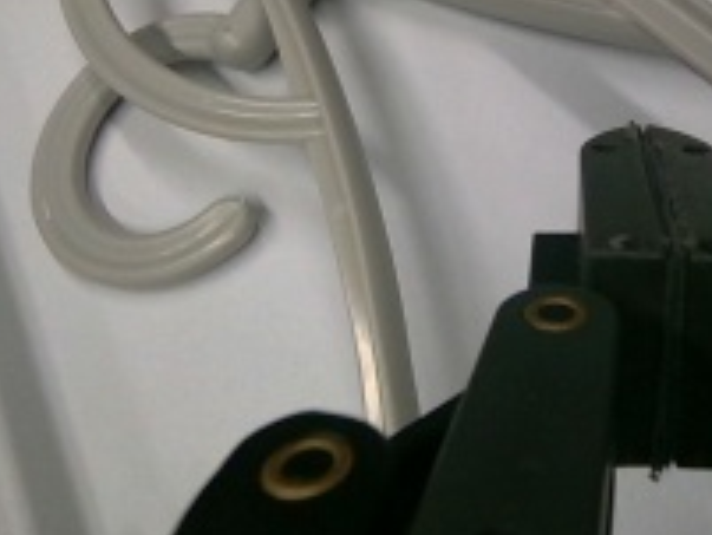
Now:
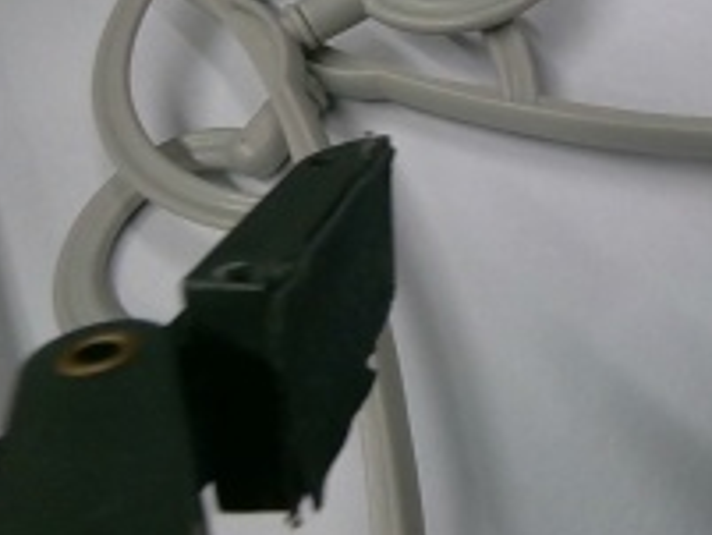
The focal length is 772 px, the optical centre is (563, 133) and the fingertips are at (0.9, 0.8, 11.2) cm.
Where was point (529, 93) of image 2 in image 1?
out of view
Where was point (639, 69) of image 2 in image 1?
out of view
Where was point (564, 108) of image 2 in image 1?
[588, 0]
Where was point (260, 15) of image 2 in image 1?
out of view
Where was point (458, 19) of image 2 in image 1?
out of view
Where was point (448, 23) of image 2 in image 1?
out of view
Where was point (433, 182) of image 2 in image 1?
[441, 80]
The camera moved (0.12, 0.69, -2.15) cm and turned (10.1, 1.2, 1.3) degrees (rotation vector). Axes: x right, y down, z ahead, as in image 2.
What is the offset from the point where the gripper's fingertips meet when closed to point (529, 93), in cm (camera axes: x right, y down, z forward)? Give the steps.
In image 1: out of view, so can't triangulate
Depth by eye ≈ 19.0 cm
Right of the camera = (x − centre x) × depth / focal length = (529 − 563) × 19.0 / 772 = -0.8 cm
Down from the camera = (y − centre y) × depth / focal length = (93 − 133) × 19.0 / 772 = -1.0 cm
From the fingertips = (right, down, depth) − fingertips = (-0.8, -1.0, 19.0) − (0.9, 0.8, 11.2) = (-1.7, -1.8, 7.8) cm
Between the fingers? no
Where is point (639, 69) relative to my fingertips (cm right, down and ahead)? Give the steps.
In image 1: out of view, so can't triangulate
Depth by eye ≈ 20.3 cm
Right of the camera = (x − centre x) × depth / focal length = (639 − 563) × 20.3 / 772 = 2.0 cm
Down from the camera = (y − centre y) × depth / focal length = (69 − 133) × 20.3 / 772 = -1.7 cm
From the fingertips = (right, down, depth) − fingertips = (2.0, -1.7, 20.3) − (0.9, 0.8, 11.2) = (1.1, -2.5, 9.1) cm
Between the fingers? no
